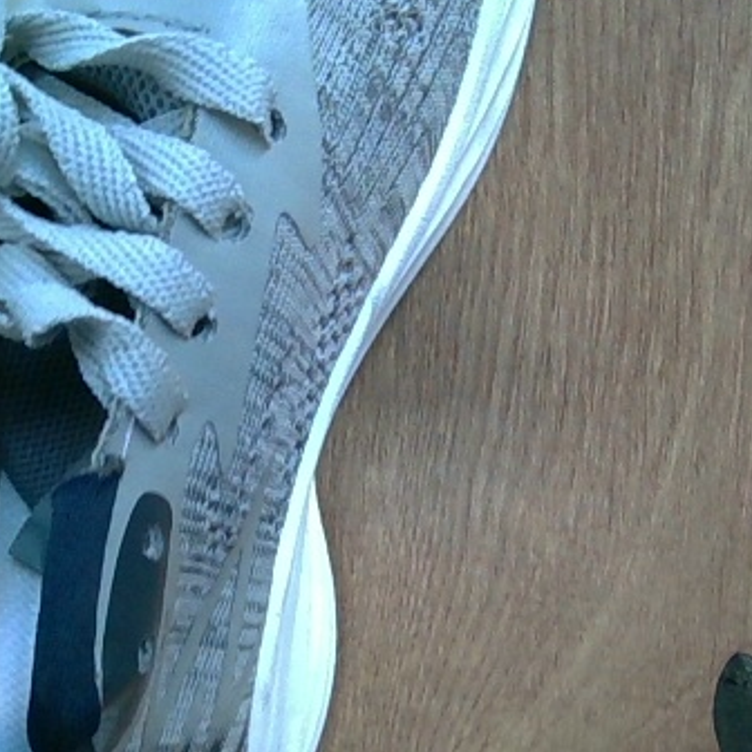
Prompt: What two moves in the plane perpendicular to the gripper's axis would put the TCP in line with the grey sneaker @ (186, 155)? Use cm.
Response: 1.8 cm to the left, 5.0 cm up

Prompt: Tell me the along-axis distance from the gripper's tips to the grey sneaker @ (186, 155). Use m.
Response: Approx. 0.037 m

